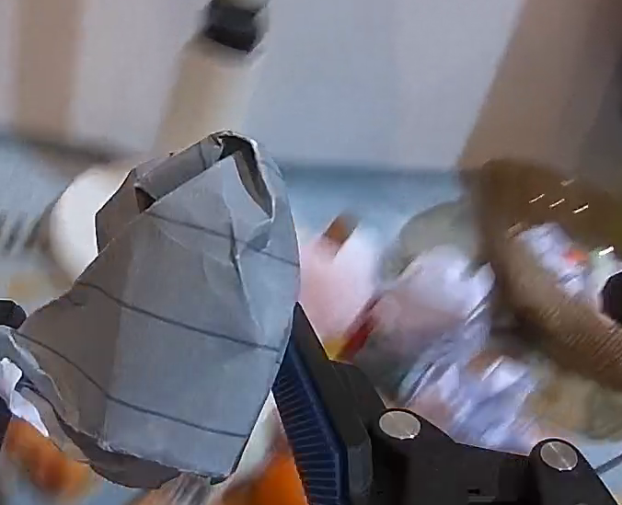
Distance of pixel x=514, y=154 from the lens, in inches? Roughly 21 in
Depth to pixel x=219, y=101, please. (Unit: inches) Roughly 12 in
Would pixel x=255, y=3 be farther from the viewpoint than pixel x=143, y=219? Yep
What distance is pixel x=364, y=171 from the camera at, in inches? Roughly 19 in
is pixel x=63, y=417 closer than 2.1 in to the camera Nope
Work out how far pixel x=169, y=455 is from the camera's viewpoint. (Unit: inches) Roughly 3 in
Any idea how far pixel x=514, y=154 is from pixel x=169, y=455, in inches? Roughly 21 in
